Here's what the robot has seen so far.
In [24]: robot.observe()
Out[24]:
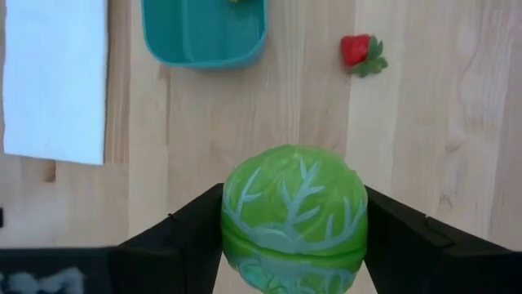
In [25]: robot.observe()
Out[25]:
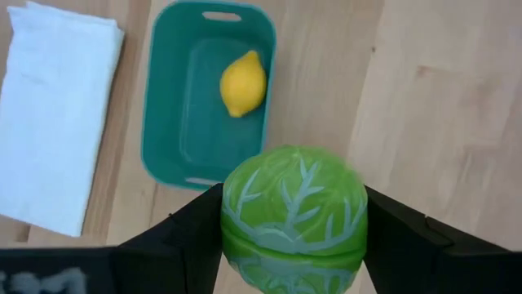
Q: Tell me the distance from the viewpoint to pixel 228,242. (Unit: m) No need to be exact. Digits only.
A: 0.08
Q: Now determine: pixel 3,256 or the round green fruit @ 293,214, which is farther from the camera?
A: round green fruit @ 293,214
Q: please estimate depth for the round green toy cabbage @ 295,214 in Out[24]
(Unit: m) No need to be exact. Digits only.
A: 0.07
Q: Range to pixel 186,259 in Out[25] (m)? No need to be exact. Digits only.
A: 0.06
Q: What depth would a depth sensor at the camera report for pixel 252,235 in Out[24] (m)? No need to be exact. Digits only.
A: 0.08
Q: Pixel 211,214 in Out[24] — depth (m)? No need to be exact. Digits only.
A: 0.08
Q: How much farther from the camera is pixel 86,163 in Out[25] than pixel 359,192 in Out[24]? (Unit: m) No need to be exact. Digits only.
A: 0.20
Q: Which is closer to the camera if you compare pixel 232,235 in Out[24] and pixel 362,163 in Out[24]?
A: pixel 232,235 in Out[24]
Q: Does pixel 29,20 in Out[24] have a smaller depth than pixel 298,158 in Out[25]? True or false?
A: False
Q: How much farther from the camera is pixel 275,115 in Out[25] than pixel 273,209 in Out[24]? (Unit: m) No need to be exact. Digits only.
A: 0.20
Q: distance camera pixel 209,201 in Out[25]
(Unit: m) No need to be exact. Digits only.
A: 0.08
